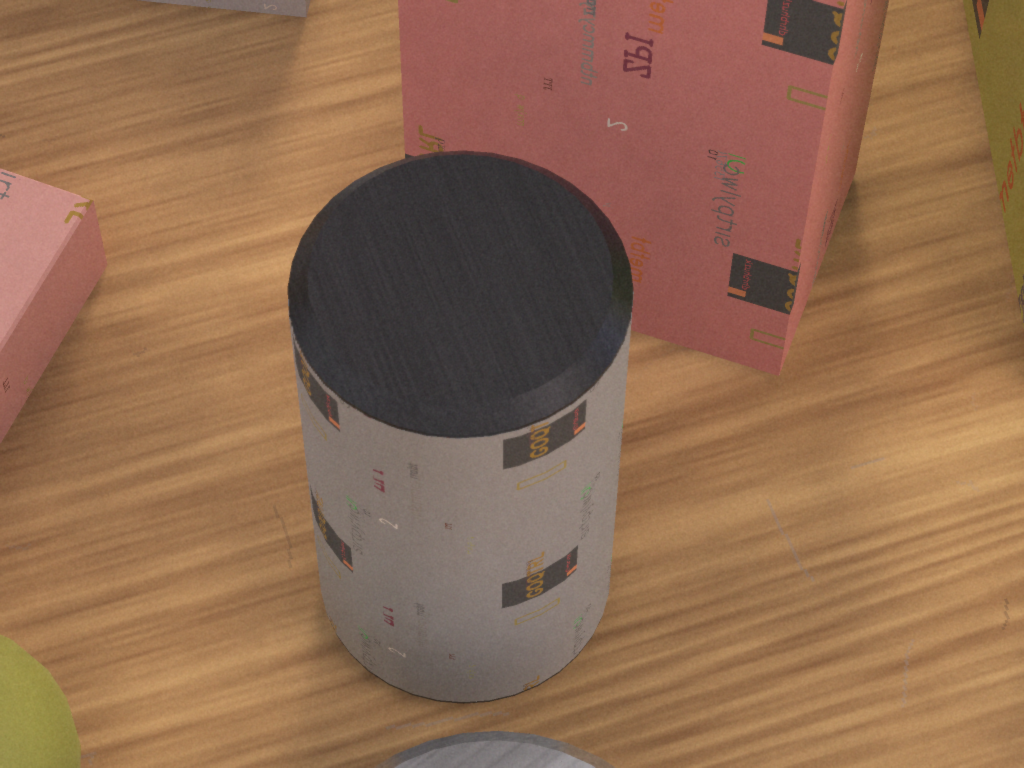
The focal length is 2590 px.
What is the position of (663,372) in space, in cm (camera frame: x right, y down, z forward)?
(3.7, -0.3, 62.4)

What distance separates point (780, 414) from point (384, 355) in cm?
16.4

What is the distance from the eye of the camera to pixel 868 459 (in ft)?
2.005

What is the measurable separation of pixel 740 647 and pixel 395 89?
180 millimetres

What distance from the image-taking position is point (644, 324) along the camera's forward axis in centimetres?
62.5

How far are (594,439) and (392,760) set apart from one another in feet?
0.278

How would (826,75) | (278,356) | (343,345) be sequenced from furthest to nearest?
(278,356)
(826,75)
(343,345)

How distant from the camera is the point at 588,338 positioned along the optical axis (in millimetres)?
483

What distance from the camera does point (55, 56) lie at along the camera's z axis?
67.5cm

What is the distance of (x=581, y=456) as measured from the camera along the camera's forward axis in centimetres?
50.1

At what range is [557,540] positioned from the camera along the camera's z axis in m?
0.522

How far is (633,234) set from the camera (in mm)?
597

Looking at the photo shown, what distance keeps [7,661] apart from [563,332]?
13.8cm

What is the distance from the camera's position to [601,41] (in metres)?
0.544

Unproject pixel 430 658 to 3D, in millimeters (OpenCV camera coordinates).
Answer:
(-17, 59, 555)

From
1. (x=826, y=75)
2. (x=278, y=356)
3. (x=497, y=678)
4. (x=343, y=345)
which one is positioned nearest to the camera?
(x=343, y=345)

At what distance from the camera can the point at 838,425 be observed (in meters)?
0.616

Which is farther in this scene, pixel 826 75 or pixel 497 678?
pixel 497 678

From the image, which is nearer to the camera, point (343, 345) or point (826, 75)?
point (343, 345)

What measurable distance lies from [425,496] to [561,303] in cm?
4.6

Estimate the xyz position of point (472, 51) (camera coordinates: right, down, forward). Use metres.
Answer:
(-0.009, -0.072, 0.563)

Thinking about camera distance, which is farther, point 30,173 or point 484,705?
point 30,173

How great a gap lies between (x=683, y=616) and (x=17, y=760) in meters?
0.157
